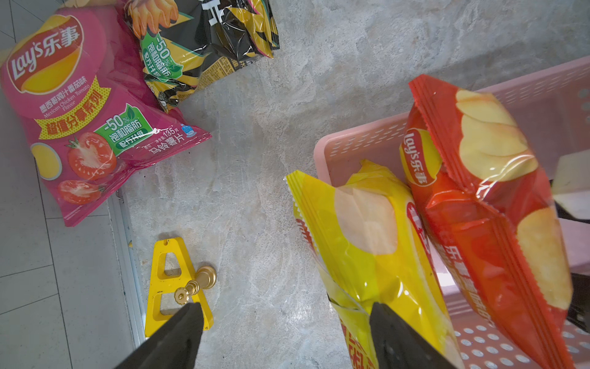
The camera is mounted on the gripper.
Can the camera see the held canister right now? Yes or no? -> no
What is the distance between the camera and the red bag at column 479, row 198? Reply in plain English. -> The depth is 129 millimetres.
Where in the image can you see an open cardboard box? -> This image doesn't seem to have an open cardboard box in it.
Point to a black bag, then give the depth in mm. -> column 205, row 35, 234 millimetres
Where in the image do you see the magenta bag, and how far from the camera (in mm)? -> column 79, row 112, 233 millimetres
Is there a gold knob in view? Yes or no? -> yes
